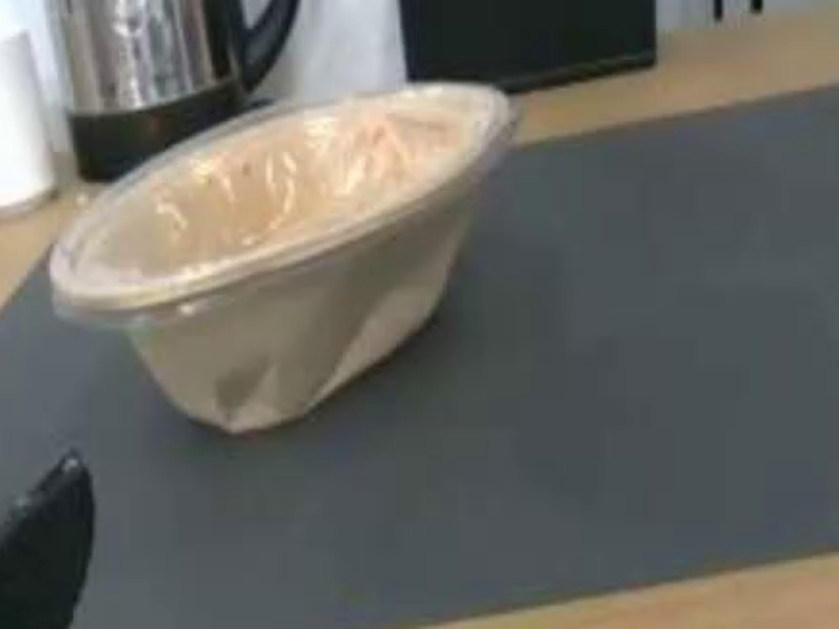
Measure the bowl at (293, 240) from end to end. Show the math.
Real size ≈ 18.4 cm
Edge pixels: (137, 349), (503, 95)
Apparent size = √((503 - 137)² + (349 - 95)²) = 446 px
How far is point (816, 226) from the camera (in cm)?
43.5
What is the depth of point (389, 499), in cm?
31.1
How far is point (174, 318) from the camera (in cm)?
30.8
